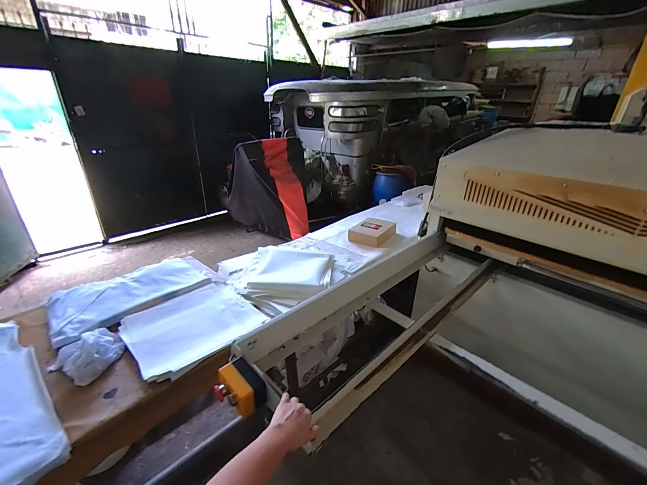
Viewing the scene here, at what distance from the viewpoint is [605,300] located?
3.676ft

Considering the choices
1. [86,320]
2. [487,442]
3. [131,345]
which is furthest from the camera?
[487,442]

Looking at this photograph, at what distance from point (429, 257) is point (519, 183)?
50.2 centimetres

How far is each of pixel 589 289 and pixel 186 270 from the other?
169.6 cm

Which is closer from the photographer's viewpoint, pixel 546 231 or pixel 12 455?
pixel 12 455

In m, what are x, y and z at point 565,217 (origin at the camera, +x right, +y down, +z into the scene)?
(0.876, -0.091, 1.067)

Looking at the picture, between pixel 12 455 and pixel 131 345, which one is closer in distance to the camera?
pixel 12 455

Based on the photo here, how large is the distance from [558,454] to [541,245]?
3.105 feet

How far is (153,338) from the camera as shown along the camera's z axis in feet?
3.23

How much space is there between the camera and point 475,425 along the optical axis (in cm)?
149.2

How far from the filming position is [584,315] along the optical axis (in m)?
1.20

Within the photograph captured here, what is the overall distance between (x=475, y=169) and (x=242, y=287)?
1.11 meters

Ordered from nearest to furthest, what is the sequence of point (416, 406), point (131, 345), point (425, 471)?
point (131, 345)
point (425, 471)
point (416, 406)

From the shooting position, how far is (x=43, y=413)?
0.77 metres

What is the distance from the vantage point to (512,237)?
4.019 ft

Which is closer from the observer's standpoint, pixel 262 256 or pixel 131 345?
pixel 131 345

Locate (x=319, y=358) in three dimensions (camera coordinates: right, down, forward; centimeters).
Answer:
(-2.4, 67.4, 171.3)

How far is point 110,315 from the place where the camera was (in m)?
1.10

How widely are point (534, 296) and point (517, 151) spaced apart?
0.65m

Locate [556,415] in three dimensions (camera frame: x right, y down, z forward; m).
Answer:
(0.575, 0.427, 0.729)

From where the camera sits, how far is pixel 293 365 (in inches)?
54.95

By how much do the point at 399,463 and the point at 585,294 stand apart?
1.03 metres

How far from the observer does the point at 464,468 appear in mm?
1415
